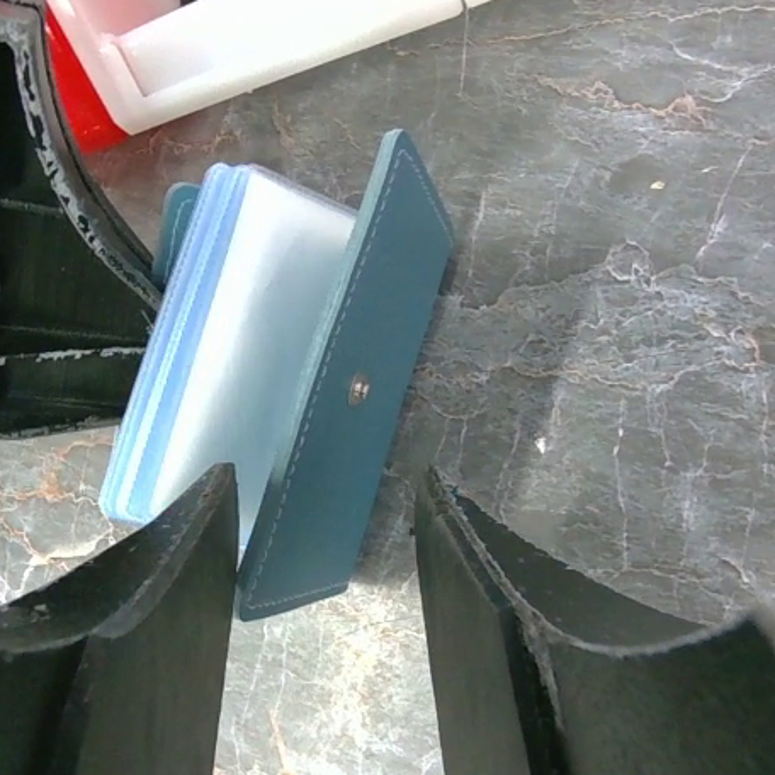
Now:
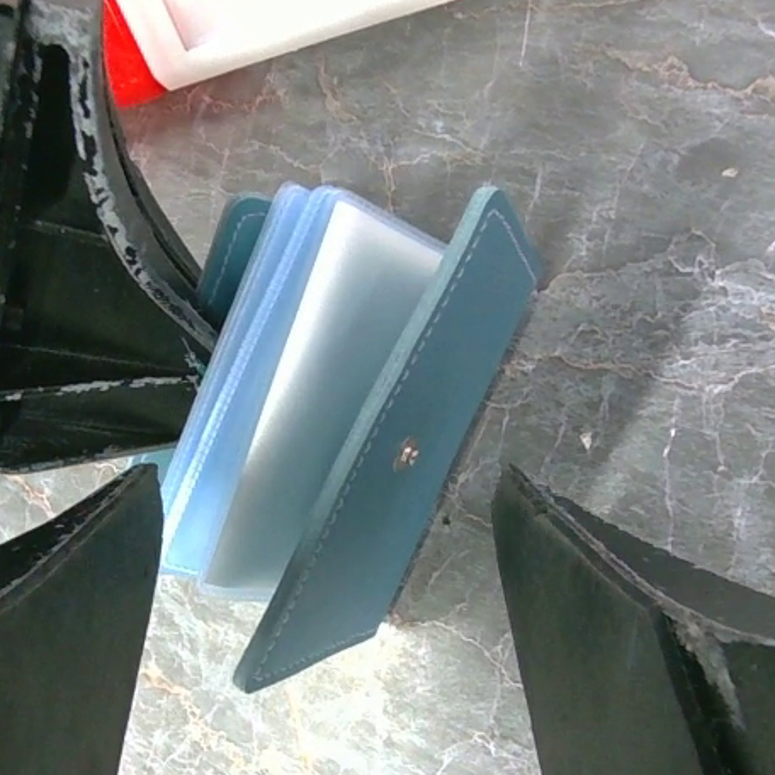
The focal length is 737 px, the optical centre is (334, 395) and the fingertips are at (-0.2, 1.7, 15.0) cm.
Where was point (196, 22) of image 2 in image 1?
[153, 71]
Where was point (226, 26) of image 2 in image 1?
[182, 72]
